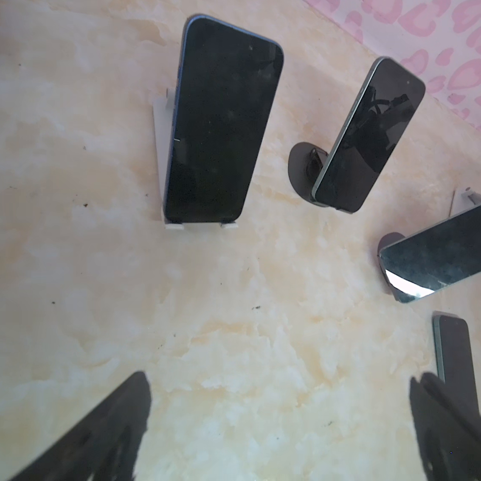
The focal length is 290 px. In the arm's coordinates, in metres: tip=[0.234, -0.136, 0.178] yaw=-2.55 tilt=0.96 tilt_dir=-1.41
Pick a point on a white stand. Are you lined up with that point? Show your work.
White stand: pixel (164, 101)
Where the gripper would land if lowered vertically: (168, 366)
Error right in the image ≈ -0.035 m
Error up in the image ≈ 0.226 m
Image right, in the arm's axes = (cos(yaw), sin(yaw)) = (cos(-2.55), sin(-2.55)) = (-0.830, -0.558)
Image up, in the arm's axes = (-sin(yaw), cos(yaw)) = (0.558, -0.830)
Move = error right * image right + error up * image up = -0.035 * (-0.830, -0.558) + 0.226 * (0.558, -0.830) = (0.155, -0.168) m
New position = tip + move = (0.234, -0.136) + (0.155, -0.168) = (0.389, -0.304) m
Distance to move = sqrt(0.155^2 + (-0.168)^2) = 0.229 m
Lined up (within 0.02 m)? 0.229 >= 0.02, so no
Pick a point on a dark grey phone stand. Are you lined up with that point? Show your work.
Dark grey phone stand: pixel (306, 158)
Where the gripper would land if lowered vertically: (168, 366)
Error right in the image ≈ 0.139 m
Error up in the image ≈ 0.226 m
Image right, in the arm's axes = (cos(yaw), sin(yaw)) = (cos(-2.55), sin(-2.55)) = (-0.830, -0.558)
Image up, in the arm's axes = (-sin(yaw), cos(yaw)) = (0.558, -0.830)
Move = error right * image right + error up * image up = 0.139 * (-0.830, -0.558) + 0.226 * (0.558, -0.830) = (0.011, -0.265) m
New position = tip + move = (0.234, -0.136) + (0.011, -0.265) = (0.245, -0.401) m
Distance to move = sqrt(0.011^2 + (-0.265)^2) = 0.265 m
Lined up (within 0.02 m)? 0.265 >= 0.02, so no
